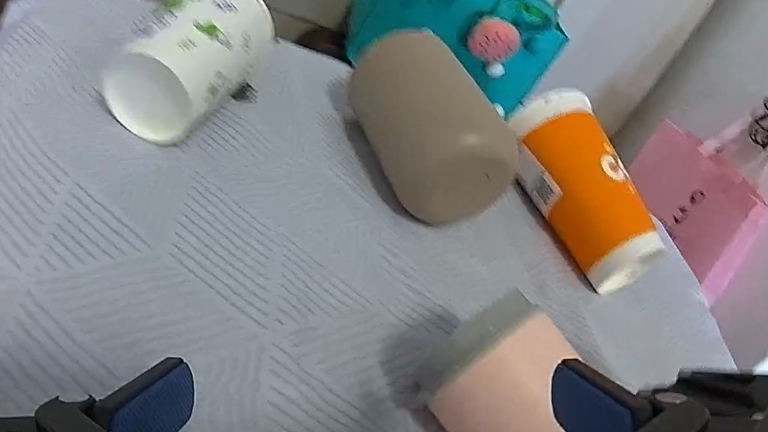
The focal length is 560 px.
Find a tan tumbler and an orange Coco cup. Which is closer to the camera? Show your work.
Tan tumbler: at (444, 149), depth ≈ 28.0 cm
Orange Coco cup: at (570, 167), depth ≈ 36.4 cm
Compare the depths: 28.0 < 36.4
Closer: tan tumbler
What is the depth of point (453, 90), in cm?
30.3
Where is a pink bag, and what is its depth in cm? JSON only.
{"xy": [712, 211], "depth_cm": 83.4}
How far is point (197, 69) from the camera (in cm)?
24.1
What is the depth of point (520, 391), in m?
0.19
